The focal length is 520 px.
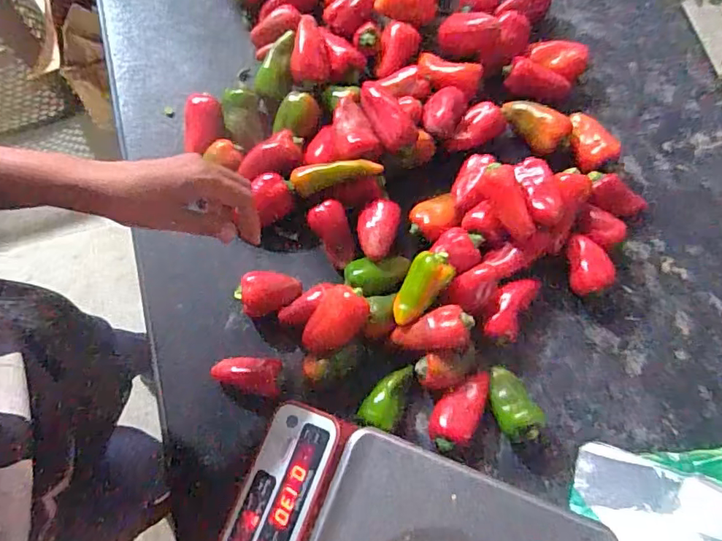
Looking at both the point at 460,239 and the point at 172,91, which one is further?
the point at 172,91

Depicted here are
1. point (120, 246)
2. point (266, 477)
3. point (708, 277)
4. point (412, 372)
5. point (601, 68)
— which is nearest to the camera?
point (266, 477)

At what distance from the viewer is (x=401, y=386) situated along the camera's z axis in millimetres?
527

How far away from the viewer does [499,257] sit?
0.55m

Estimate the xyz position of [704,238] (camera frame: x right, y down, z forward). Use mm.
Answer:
(391, -36, 596)

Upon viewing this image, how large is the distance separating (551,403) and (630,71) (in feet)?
1.41

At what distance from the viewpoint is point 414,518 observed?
16.38 inches

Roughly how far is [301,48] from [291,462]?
45.5 centimetres

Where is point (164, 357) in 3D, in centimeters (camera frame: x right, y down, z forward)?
(-20.7, 9.2, 54.3)

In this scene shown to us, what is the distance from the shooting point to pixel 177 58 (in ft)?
2.15

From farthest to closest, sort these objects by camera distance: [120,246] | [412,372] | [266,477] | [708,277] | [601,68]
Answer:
[120,246]
[601,68]
[708,277]
[412,372]
[266,477]

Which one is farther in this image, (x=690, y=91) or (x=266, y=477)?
(x=690, y=91)

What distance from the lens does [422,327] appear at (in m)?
0.52

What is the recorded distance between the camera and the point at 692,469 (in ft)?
1.65

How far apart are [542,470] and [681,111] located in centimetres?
45.8

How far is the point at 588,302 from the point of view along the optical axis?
1.916 feet

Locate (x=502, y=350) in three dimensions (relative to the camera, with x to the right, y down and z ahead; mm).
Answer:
(148, 84, 544)

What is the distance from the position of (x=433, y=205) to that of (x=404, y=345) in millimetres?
162

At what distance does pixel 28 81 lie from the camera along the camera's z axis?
1.20m

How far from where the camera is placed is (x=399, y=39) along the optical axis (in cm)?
63.5

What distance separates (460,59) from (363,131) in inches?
6.96

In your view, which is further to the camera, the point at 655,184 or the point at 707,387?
the point at 655,184

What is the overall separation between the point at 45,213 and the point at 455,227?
114.5 cm
